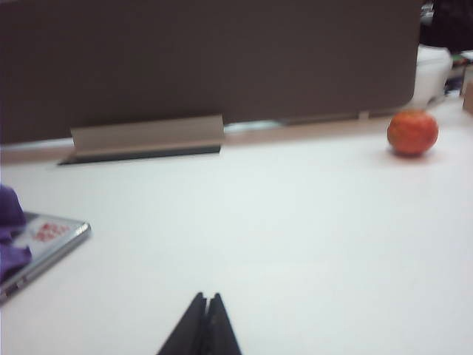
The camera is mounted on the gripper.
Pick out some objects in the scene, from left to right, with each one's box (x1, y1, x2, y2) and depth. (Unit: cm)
1. purple cloth: [0, 185, 32, 283], 45.9 cm
2. silver laptop: [0, 212, 91, 304], 44.3 cm
3. black monitor: [0, 0, 421, 143], 75.2 cm
4. red apple: [387, 109, 438, 155], 54.2 cm
5. white plastic container: [407, 45, 452, 109], 76.2 cm

